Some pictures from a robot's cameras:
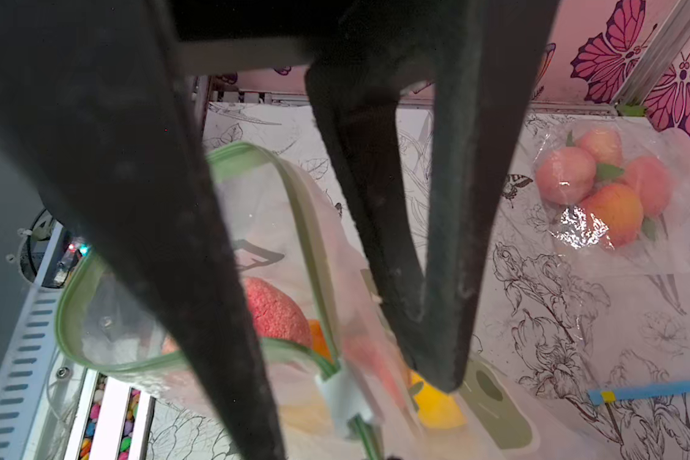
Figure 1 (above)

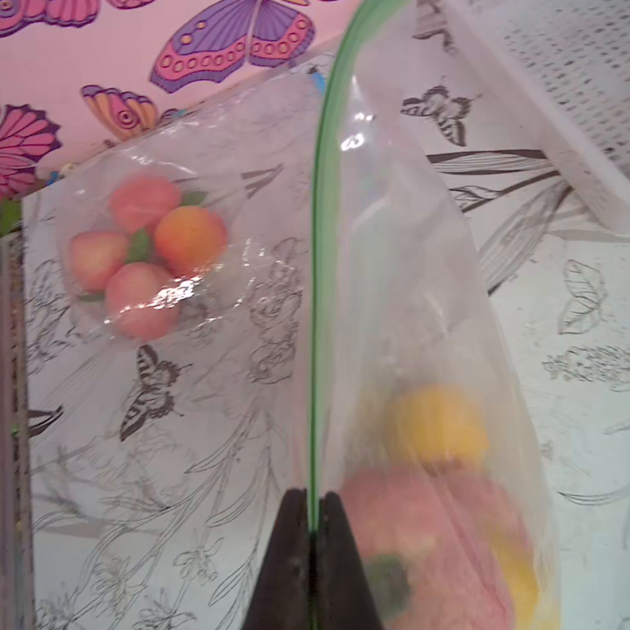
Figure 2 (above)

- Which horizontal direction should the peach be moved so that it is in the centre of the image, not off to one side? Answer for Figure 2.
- Right
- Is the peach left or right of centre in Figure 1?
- Right
